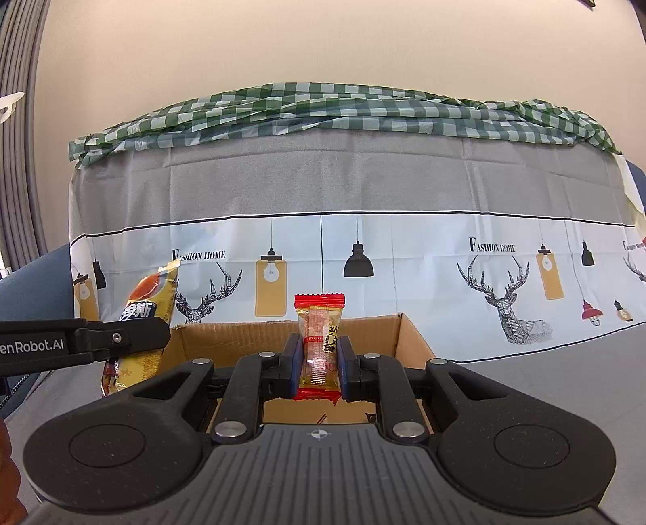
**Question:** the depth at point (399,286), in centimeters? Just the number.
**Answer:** 56.2

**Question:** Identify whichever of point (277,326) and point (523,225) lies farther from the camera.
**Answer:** point (523,225)

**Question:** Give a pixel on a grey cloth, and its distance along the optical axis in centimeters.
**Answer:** (545,372), 38.1cm

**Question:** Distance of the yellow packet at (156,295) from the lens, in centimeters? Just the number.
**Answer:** 16.3

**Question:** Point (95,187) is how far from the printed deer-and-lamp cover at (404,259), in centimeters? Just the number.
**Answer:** 70.3

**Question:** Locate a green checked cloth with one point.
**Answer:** (343,113)

